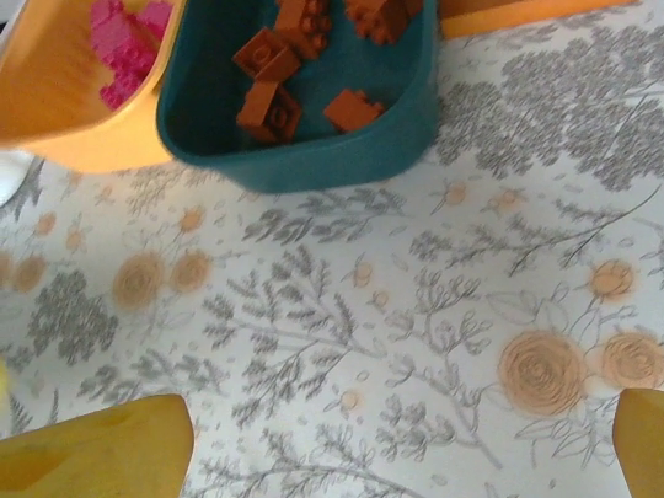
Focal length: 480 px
[request] Imagine wiping the image blank with a sideways stroke beginning at the right border. Does the teal tray near <230, 3> vanish ahead of the centre point?
[reply] No.
[request] If you counted objects on each side of the photo's vertical midline, which side's count, left or right, would include the orange-yellow tray near <55, 117>?
[reply] Left.
